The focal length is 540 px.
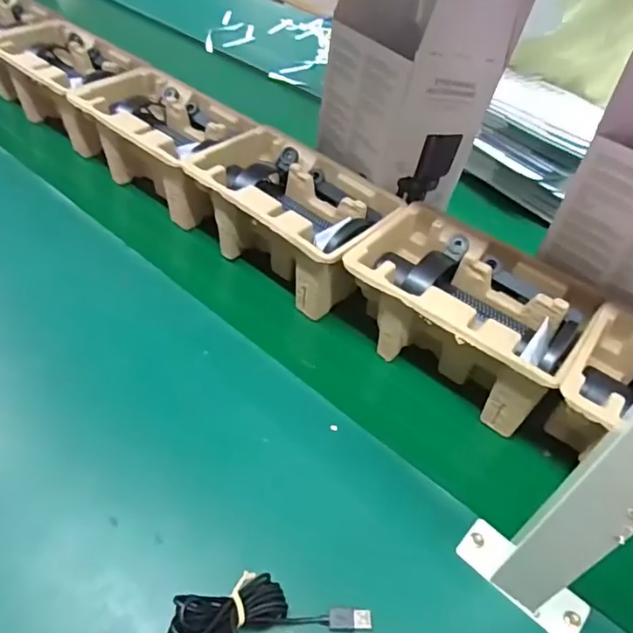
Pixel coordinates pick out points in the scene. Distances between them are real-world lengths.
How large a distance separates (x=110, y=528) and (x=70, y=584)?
0.05 meters

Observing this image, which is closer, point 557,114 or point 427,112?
point 427,112

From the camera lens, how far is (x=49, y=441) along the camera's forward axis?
0.47m

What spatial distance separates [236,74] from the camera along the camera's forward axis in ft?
3.60

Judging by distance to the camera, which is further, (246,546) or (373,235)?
(373,235)

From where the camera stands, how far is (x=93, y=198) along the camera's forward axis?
83.1 cm

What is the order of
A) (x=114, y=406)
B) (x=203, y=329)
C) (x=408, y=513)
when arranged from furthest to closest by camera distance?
(x=203, y=329) → (x=114, y=406) → (x=408, y=513)

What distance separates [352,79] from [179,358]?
37.3cm

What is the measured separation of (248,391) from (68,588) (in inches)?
8.62

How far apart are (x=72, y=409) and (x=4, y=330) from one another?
13.1cm

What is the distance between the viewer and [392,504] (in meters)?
0.46

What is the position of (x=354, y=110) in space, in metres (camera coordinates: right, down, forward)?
(0.045, -0.243, 0.635)

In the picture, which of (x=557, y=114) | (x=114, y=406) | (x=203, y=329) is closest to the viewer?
(x=114, y=406)

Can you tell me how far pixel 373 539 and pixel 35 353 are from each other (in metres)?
0.37

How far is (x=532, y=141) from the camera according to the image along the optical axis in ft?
2.57

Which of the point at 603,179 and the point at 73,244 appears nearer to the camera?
the point at 603,179

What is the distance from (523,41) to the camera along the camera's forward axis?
97.6cm

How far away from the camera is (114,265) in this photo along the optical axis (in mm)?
626

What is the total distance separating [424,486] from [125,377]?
30.4 centimetres

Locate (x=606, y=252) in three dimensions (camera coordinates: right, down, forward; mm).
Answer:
(281, -62, 522)

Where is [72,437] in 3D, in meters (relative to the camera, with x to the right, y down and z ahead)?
(-0.216, 0.107, 0.477)

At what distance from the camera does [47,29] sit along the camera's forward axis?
0.83 meters

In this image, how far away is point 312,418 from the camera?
51.4 centimetres
